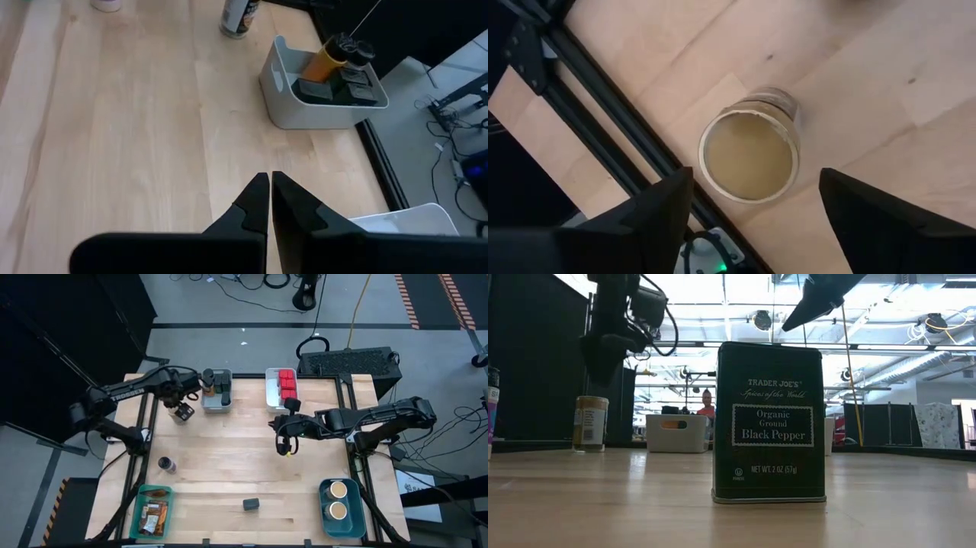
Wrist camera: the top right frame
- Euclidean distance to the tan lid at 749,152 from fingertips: 3.5 cm.
